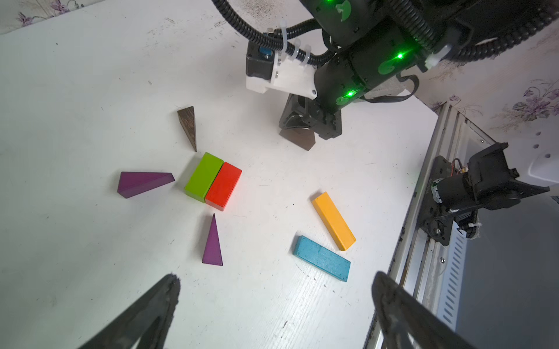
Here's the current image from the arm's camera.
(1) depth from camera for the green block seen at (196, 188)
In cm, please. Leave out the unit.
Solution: 27.0
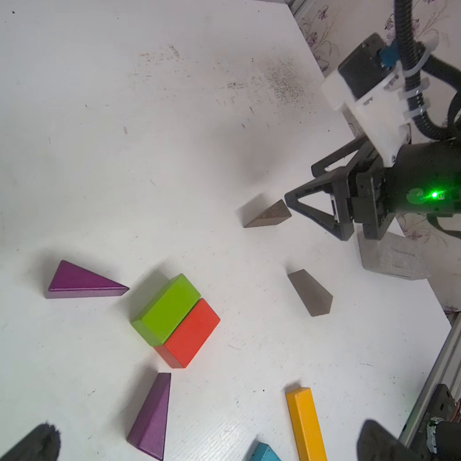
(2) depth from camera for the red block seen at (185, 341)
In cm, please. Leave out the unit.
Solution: 27.9
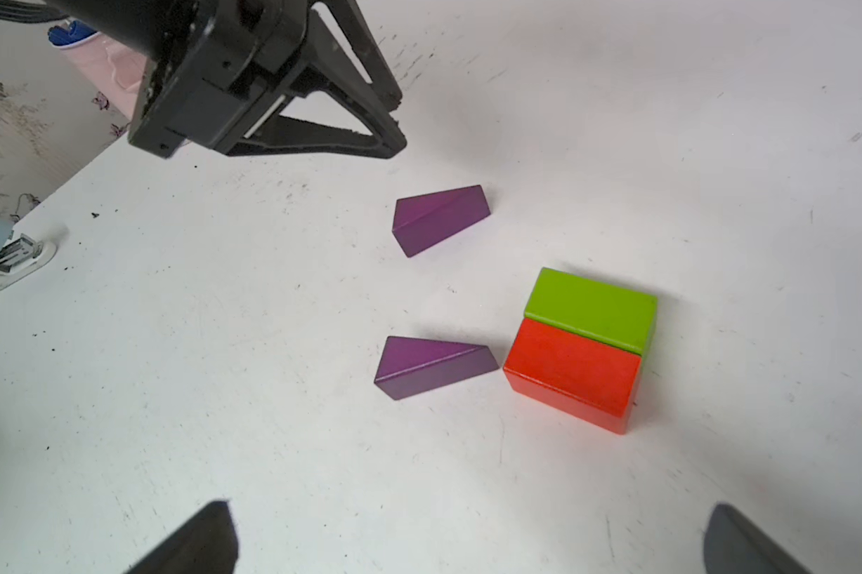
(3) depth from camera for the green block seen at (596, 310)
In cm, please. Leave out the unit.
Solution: 23.6
